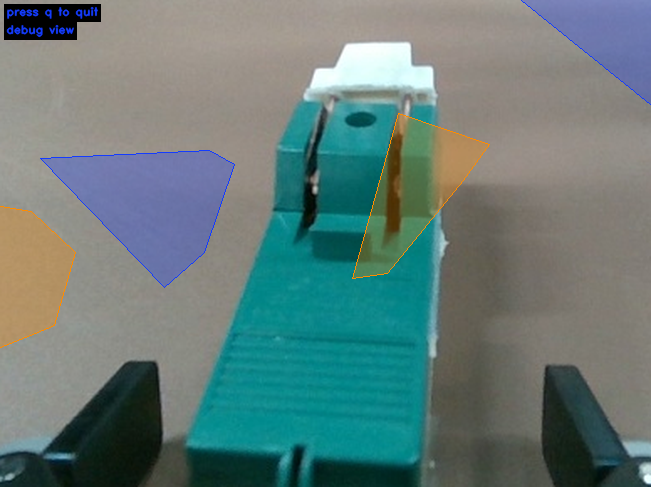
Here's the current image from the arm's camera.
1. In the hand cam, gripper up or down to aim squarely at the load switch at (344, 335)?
Up
